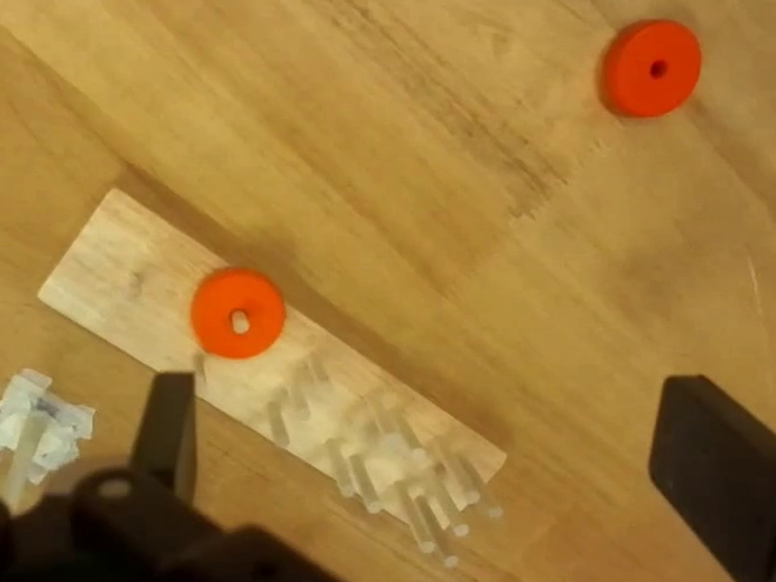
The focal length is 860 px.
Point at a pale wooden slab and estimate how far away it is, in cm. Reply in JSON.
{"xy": [131, 271], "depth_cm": 32.9}
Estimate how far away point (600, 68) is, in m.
0.34
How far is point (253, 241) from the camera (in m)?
0.34
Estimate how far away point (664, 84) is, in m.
0.34
